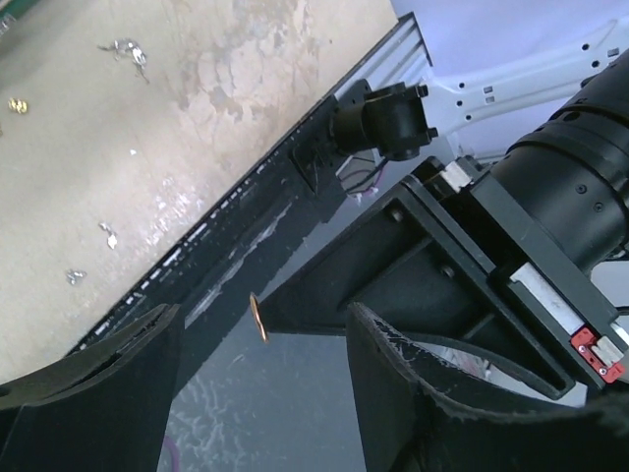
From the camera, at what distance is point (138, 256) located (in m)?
0.404

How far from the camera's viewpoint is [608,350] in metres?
0.148

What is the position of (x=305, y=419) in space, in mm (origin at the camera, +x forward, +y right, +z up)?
(550, -13, -240)

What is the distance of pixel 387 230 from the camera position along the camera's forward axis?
0.571ft

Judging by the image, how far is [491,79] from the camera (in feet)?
1.483

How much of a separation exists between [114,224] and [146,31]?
0.642 feet

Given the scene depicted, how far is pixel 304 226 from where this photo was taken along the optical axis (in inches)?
21.78

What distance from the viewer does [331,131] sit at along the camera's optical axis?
0.577m

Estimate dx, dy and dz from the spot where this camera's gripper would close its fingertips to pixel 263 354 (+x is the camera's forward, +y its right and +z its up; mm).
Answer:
(358, -44, -116)

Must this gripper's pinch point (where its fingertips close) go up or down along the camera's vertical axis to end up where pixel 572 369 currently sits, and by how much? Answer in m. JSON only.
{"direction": "down", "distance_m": 0.021}

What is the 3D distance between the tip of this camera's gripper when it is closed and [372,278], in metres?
0.049

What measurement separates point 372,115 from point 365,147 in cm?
5.9

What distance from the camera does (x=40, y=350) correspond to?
13.44 inches

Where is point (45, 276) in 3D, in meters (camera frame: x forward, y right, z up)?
(0.345, -0.231, -0.035)

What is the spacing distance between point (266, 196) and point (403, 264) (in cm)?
35.9

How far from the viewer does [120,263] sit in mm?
391

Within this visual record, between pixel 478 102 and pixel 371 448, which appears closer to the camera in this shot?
pixel 371 448

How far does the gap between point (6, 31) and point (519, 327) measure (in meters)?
0.417

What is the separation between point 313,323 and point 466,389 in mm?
105

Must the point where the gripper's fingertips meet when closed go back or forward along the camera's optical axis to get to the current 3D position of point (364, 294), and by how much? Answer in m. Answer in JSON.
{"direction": "forward", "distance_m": 0.026}

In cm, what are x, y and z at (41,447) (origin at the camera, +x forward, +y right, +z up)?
(5.7, -3.9, -3.0)

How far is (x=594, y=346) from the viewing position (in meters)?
0.149

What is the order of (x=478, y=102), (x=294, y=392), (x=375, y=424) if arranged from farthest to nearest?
(x=294, y=392) > (x=478, y=102) > (x=375, y=424)

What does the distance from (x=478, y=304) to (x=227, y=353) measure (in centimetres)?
35.7

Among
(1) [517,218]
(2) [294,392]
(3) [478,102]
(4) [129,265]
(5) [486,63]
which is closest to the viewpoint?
(1) [517,218]

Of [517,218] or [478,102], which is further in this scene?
[478,102]

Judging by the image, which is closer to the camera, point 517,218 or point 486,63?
point 517,218
